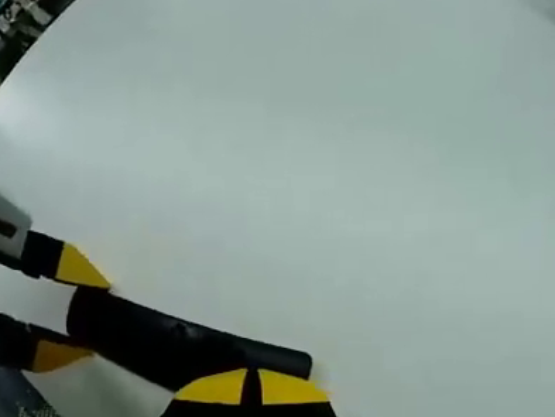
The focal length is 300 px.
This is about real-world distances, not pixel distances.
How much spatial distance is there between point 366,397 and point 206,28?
32.7cm

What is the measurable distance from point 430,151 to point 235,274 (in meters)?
0.135

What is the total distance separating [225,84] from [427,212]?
0.556 feet

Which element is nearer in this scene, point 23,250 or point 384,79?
point 23,250

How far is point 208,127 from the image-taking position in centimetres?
20.0

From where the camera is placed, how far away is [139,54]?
269 mm

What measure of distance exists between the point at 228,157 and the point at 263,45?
0.115 m

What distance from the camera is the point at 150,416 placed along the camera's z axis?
127 millimetres

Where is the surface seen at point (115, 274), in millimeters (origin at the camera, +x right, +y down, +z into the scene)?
(-105, 42, 170)

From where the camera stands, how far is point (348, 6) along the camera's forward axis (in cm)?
23.3

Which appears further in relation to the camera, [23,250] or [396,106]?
[396,106]

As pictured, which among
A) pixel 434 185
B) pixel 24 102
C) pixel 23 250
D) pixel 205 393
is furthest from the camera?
pixel 24 102

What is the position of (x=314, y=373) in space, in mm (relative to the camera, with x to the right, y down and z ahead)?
(19, 79, 128)

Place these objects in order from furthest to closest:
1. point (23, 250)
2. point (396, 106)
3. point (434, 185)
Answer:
point (396, 106) → point (434, 185) → point (23, 250)

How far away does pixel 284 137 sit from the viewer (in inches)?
7.25

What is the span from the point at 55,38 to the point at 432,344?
2.387 ft

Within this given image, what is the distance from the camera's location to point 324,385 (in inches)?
4.91

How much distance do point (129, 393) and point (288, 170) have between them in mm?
165

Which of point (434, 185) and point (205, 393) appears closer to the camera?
point (205, 393)

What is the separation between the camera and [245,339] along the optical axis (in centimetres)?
13.0

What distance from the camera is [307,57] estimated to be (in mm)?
211

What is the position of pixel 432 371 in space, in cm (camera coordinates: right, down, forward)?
(7.9, 7.7, 11.7)

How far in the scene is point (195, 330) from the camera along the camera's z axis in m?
0.134
